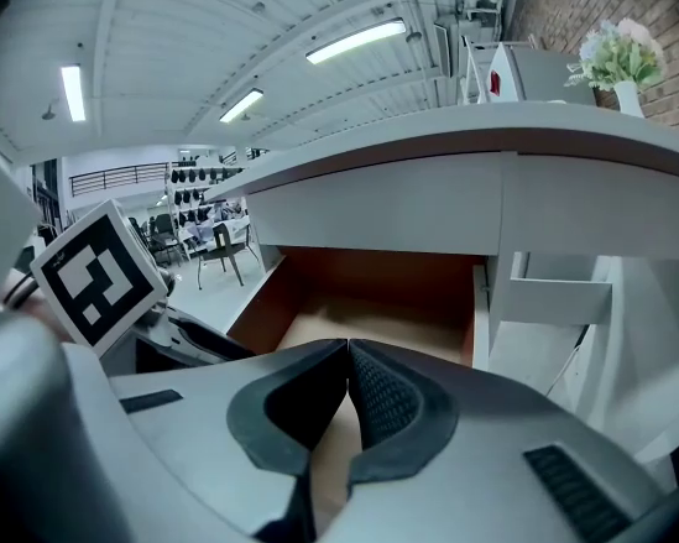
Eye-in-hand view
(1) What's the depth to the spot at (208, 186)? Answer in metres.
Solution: 3.385 metres
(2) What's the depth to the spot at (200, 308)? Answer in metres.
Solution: 1.591 metres
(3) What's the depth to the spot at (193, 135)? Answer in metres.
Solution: 2.895 metres
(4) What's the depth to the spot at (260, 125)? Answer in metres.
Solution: 3.376 metres
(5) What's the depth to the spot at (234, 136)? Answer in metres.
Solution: 3.584 metres
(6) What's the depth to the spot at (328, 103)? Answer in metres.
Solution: 2.937 metres
